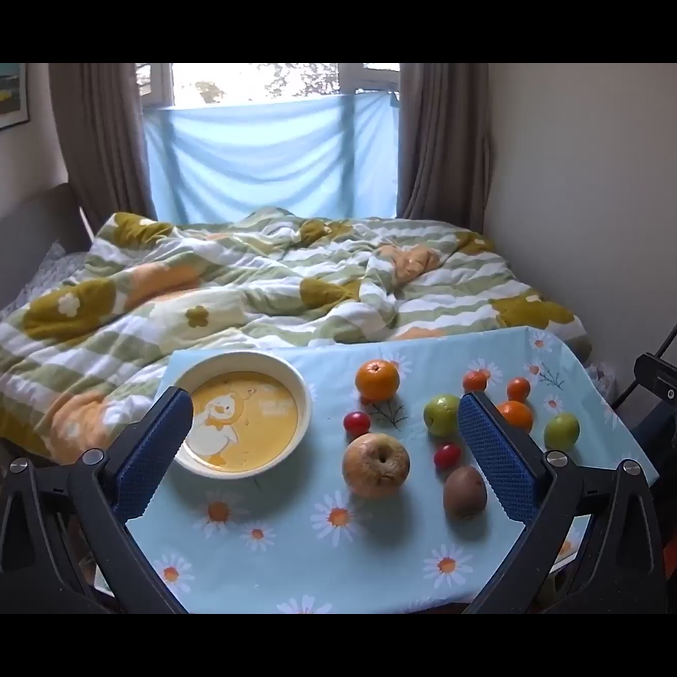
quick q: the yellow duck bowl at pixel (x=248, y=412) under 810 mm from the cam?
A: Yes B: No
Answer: A
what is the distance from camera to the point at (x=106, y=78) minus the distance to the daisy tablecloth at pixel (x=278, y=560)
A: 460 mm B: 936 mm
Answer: A
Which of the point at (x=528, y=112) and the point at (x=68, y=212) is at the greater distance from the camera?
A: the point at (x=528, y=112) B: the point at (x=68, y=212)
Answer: B
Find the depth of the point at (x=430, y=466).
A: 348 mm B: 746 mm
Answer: A
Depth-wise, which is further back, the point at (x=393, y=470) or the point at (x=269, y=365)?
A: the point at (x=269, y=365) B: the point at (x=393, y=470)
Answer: A
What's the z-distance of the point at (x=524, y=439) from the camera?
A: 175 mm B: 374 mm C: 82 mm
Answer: C
